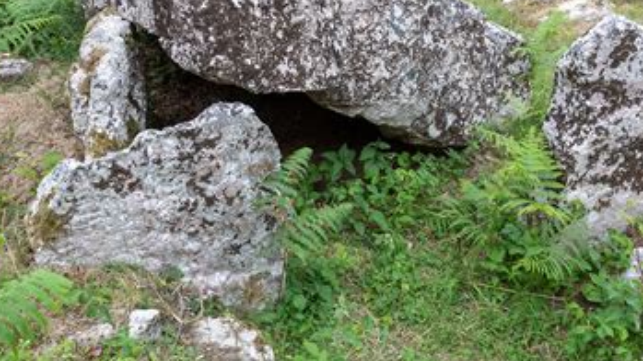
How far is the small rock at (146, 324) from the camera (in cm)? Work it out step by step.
Edges: (127, 324), (161, 324)
True size ≈ 15.7 cm
Apparent size = 161 − 127 = 34 px
Focal length ≈ 820 px
Depth = focal length × true size / apparent size = 820 × 15.7 / 34 = 378.6 cm
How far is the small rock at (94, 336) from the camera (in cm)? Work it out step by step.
Edges: (75, 343), (112, 325)
True size ≈ 18.8 cm
Apparent size = √((112 − 75)² + (343 − 325)²) = 41 px
Depth = focal length × true size / apparent size = 820 × 18.8 / 41 = 376.0 cm
